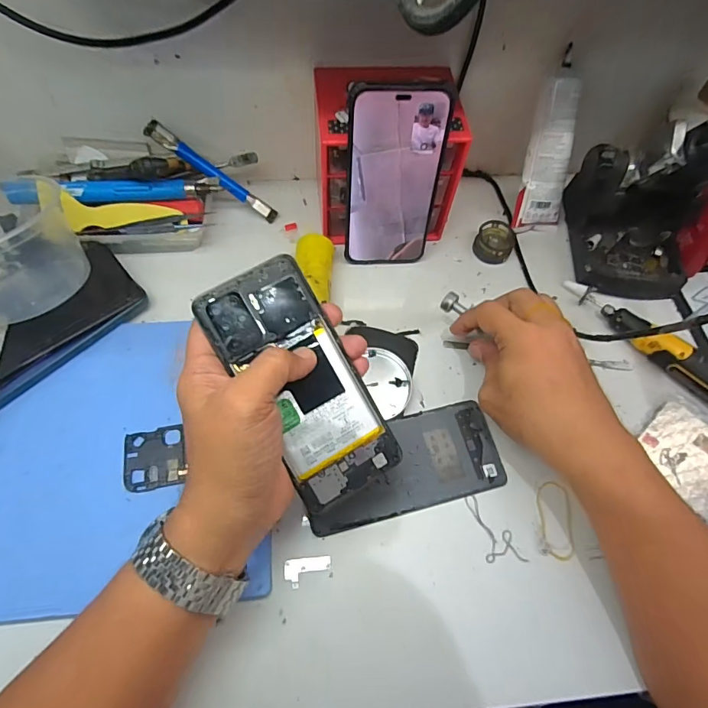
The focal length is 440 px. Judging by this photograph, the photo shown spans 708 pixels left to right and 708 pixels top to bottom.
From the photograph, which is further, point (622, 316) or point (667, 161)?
point (622, 316)

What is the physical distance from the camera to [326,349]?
0.948 ft

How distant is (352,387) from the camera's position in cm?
29.3

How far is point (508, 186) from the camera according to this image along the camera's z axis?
49.9 centimetres

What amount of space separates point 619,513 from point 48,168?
0.55 meters

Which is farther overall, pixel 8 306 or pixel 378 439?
pixel 8 306

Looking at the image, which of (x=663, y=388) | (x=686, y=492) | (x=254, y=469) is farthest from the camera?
(x=663, y=388)

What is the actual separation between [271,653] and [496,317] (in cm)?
27.4

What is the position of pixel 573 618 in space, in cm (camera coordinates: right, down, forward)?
(15.1, 18.2, 30.3)

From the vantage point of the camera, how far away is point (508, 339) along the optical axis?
0.31m

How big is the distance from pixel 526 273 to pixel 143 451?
0.38 meters

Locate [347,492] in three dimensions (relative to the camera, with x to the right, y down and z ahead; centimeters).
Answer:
(-0.4, 9.1, 28.9)

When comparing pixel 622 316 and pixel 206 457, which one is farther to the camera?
pixel 622 316

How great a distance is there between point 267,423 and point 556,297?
0.33 m

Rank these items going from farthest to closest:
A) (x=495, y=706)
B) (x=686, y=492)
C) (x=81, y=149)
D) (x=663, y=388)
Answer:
(x=81, y=149)
(x=663, y=388)
(x=686, y=492)
(x=495, y=706)

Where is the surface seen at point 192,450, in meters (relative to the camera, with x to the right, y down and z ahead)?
(-0.091, 0.054, 0.247)

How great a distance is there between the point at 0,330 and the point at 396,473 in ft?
1.08

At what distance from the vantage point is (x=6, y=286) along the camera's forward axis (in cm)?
36.9

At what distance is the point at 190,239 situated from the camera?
431 millimetres

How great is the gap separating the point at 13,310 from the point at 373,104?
324 mm

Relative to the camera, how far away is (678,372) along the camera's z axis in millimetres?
384

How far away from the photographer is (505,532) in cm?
32.8

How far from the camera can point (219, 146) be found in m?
0.46
